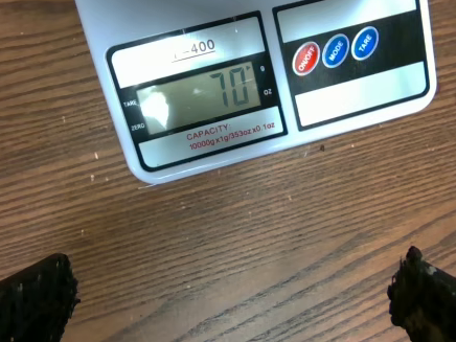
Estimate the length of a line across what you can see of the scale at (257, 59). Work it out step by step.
Actual size: about 15.1 cm
Opposite edges: (100, 76), (431, 37)
Size in pixels = sqrt((431 - 100)^2 + (76 - 37)^2) = 333 px
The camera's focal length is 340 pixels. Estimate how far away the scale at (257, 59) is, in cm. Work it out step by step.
Depth = focal length * actual size / size in pixels = 340 * 15.1 / 333 = 15.4 cm
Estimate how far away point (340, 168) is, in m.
0.177
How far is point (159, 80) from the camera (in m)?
0.146
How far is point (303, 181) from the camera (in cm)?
17.5
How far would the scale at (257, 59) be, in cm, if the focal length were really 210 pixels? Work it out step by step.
Depth = focal length * actual size / size in pixels = 210 * 15.1 / 333 = 9.5 cm
